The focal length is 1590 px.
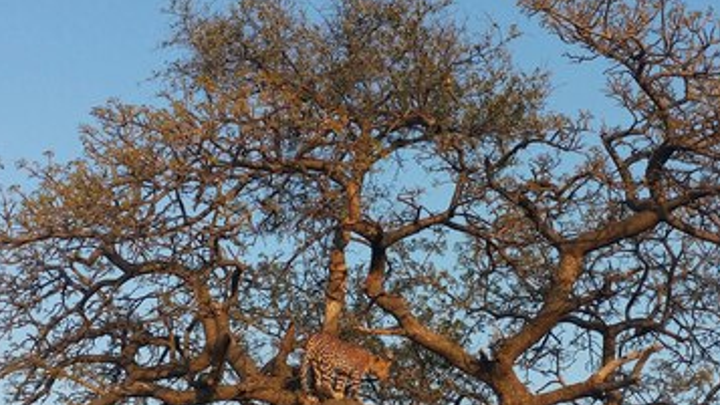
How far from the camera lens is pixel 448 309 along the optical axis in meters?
16.1

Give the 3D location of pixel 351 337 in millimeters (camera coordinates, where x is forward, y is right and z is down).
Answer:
(15314, -78, 1297)

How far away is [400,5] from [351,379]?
3.71m

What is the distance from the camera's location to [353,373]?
13.8 metres

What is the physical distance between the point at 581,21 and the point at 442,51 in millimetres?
1856

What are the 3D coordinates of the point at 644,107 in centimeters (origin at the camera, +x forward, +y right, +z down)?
(1407, 252, -84)

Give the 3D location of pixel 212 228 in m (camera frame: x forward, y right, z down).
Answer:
(13.91, -1.27, 0.23)

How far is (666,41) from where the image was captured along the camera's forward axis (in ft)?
44.3

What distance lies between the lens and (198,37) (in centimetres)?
1554

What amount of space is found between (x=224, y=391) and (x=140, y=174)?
199 centimetres

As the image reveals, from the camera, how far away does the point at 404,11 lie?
15.2m

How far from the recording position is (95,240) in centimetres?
1408

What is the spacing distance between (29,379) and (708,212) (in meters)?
6.39

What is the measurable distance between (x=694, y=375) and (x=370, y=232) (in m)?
3.96

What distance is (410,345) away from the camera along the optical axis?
15859mm

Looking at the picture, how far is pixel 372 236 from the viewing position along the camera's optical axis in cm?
1427

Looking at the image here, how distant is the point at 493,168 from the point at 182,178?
293cm

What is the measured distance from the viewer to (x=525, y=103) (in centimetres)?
1498
